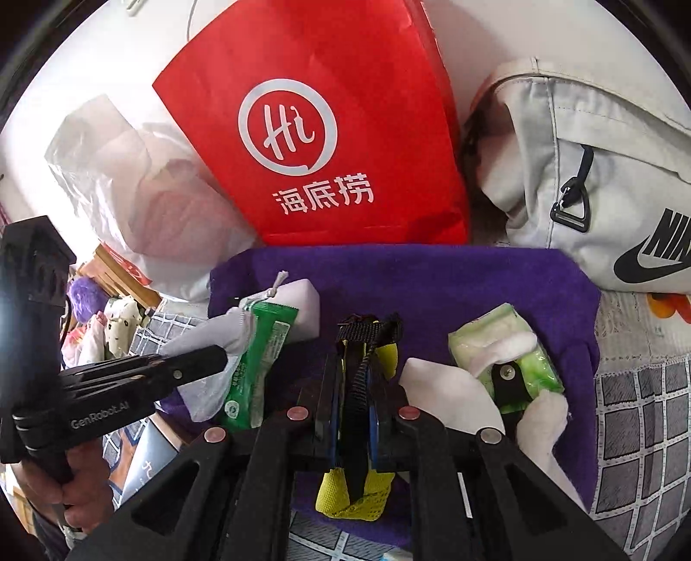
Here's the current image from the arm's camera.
- Give me the depth of pixel (299, 277).
a) 56 cm
b) 13 cm
c) 27 cm
- c
- I'd like the distance from the camera to pixel (237, 290).
a) 13 cm
b) 130 cm
c) 60 cm
d) 28 cm
- d
- I'd like the distance from the camera to pixel (263, 417).
a) 11 cm
b) 32 cm
c) 19 cm
- c
